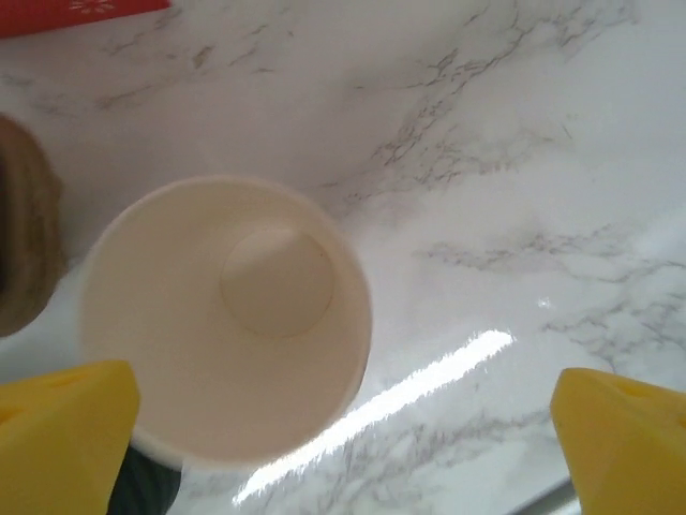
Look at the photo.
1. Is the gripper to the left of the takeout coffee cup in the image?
No.
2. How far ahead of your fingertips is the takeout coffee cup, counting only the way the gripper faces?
Something like 4.2 inches.
